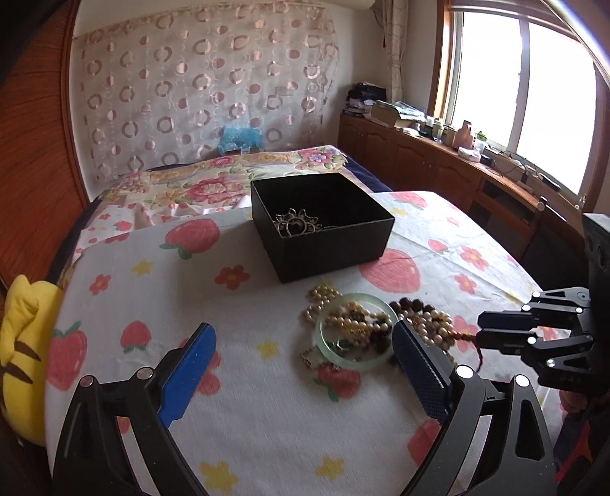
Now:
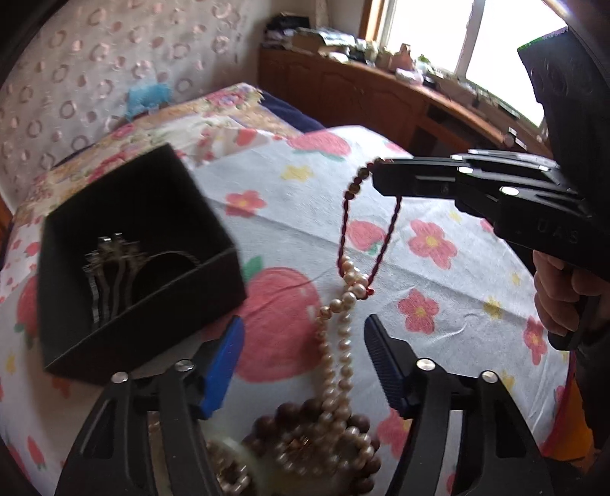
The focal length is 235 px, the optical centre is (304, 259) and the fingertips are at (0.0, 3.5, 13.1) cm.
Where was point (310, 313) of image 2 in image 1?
[412, 270]
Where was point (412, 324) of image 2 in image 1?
[462, 288]
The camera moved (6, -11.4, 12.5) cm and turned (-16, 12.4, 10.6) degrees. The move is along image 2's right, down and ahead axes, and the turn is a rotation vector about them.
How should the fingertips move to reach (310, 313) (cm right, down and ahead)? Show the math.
In image 1: (412, 270)
Lens distortion: small
With the camera's turn undone = (412, 270) rotated by (16, -12.4, -10.6) degrees = (352, 190)
Shift in y = 190 - 313 = -123 px
Pixels from centre = 190 - 259 = -69 px
Depth = (focal length · move down - pixels from centre · move ahead) / shift = (235 · (-11.4) - (-69) · 12.5) / (-123) = (-2679 - (-862.5)) / (-123) = -1816.5 / (-123) = 14.8 cm
Right of the camera = (x - centre x) · depth / focal length = (310 - 304) · 14.8 / 235 = 0.4 cm
Down from the camera = (y - centre y) · depth / focal length = (313 - 259) · 14.8 / 235 = 3.4 cm
Offset = (right, down, depth) - fingertips = (0.4, 3.4, 14.8) - (0.0, 3.5, 13.1) = (0.4, -0.1, 1.7) cm
Would the fingertips close on that exact spot? no
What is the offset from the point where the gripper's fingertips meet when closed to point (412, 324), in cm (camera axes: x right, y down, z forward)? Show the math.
In image 1: (462, 288)
Lens distortion: large, but it mostly cancels out here
With the camera's turn undone = (462, 288) rotated by (16, -12.4, -10.6) degrees = (395, 200)
Shift in y = 200 - 324 = -124 px
Pixels from centre = 200 - 259 = -59 px
Depth = (focal length · move down - pixels from centre · move ahead) / shift = (235 · (-11.4) - (-59) · 12.5) / (-124) = (-2679 - (-737.5)) / (-124) = -1941.5 / (-124) = 15.7 cm
Right of the camera ≈ 8.1 cm
Down from the camera ≈ 4.8 cm
Offset = (right, down, depth) - fingertips = (8.1, 4.8, 15.7) - (0.0, 3.5, 13.1) = (8.1, 1.3, 2.6) cm
Would the fingertips close on that exact spot? no
